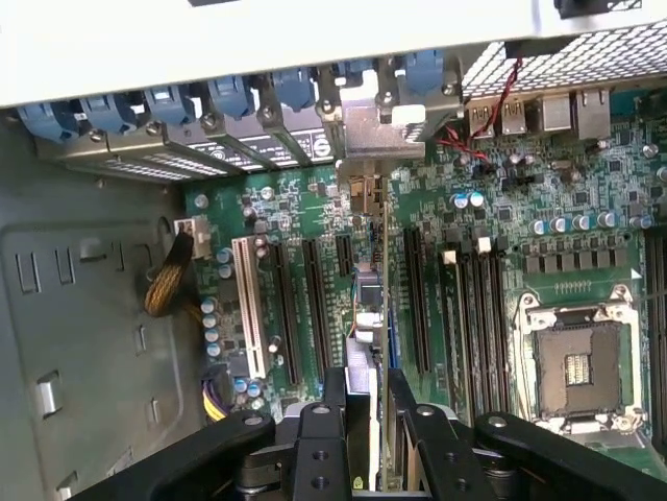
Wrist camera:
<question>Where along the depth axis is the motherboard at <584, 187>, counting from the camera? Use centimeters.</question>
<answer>about 24.2 cm</answer>
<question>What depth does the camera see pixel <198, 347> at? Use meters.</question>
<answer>about 0.258 m</answer>
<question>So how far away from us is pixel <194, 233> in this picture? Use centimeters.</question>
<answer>about 23.0 cm</answer>
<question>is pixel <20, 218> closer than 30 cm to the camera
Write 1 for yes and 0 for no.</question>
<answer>1</answer>
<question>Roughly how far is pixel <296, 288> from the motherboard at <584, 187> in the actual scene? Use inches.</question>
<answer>about 7.2 in</answer>
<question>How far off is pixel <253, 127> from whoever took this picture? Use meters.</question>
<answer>about 0.151 m</answer>
